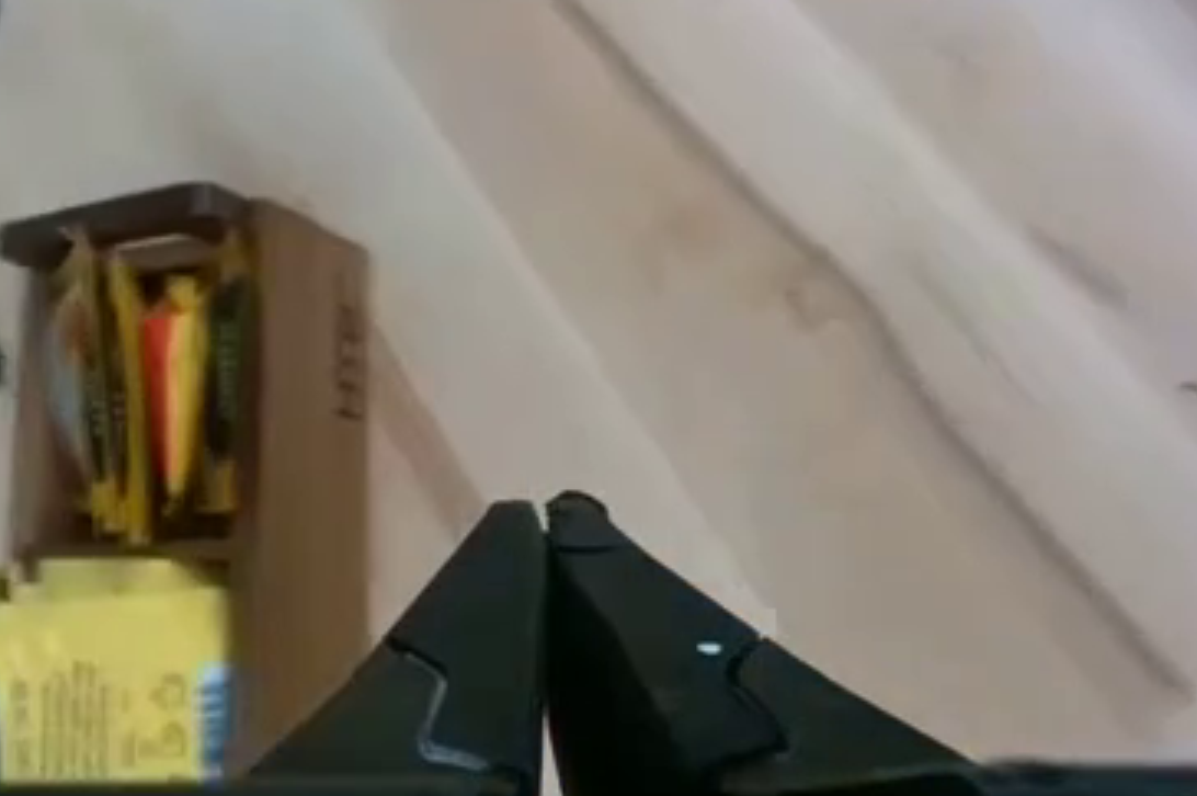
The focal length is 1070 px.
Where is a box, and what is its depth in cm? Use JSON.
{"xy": [287, 547], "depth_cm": 24.8}
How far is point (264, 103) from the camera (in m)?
0.324
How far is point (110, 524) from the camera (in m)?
0.251
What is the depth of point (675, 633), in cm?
7.6
